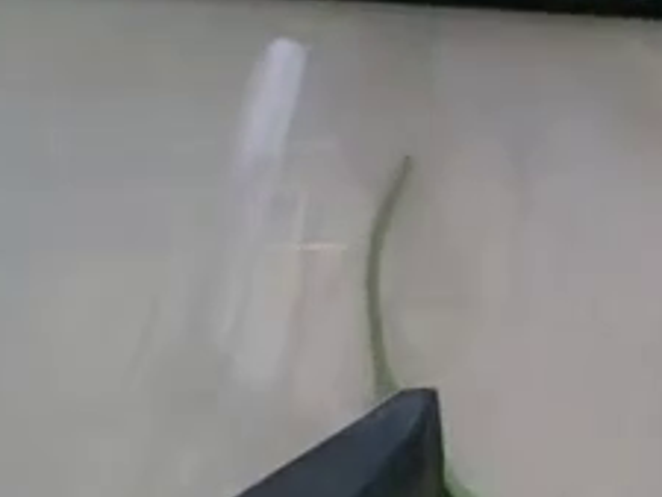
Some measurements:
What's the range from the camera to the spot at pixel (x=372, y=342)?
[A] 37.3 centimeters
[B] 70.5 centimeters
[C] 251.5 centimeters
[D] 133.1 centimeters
A
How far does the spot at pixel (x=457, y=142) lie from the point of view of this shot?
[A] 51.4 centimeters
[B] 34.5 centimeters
A
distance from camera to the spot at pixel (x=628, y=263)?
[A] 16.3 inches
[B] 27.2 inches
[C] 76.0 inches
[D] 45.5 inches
A
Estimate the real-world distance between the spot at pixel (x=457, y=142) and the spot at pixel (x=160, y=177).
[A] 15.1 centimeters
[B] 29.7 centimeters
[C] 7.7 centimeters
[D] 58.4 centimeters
A
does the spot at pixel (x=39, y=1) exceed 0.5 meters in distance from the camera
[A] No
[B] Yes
B
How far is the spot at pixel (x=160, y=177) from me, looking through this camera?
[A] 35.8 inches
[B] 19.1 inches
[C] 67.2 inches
B
